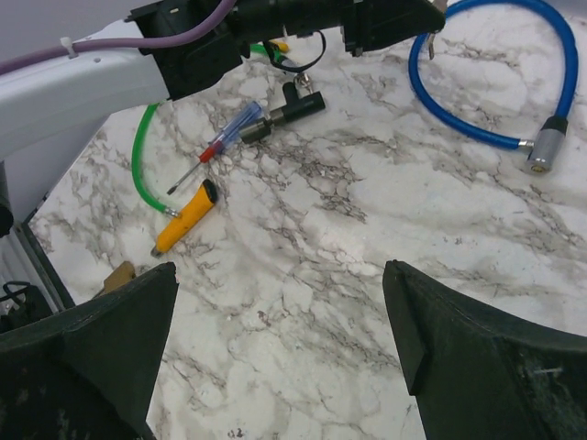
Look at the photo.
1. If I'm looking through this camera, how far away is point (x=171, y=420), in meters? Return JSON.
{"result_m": 0.451}
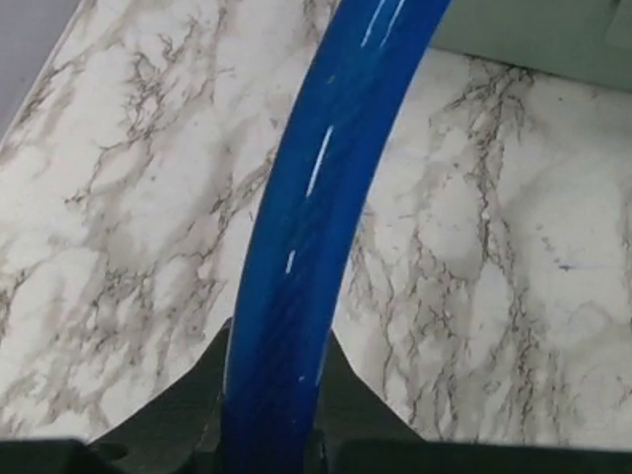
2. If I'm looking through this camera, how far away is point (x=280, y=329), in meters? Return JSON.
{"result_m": 0.079}
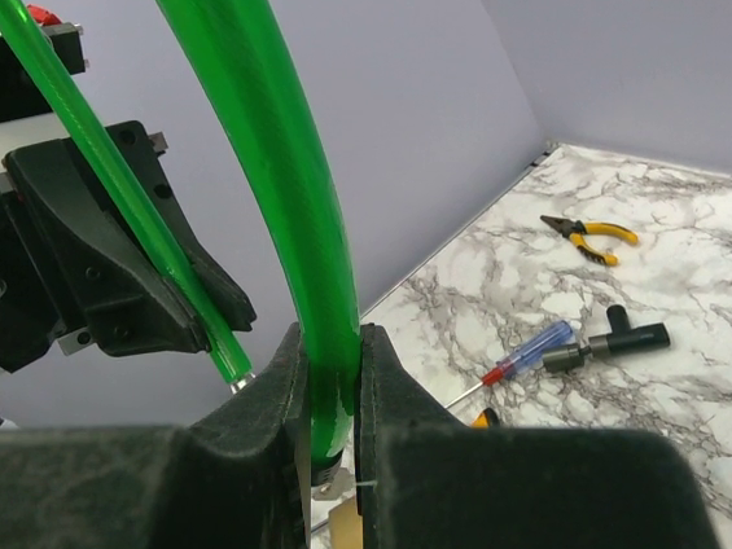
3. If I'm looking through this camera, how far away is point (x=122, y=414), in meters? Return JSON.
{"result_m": 0.833}
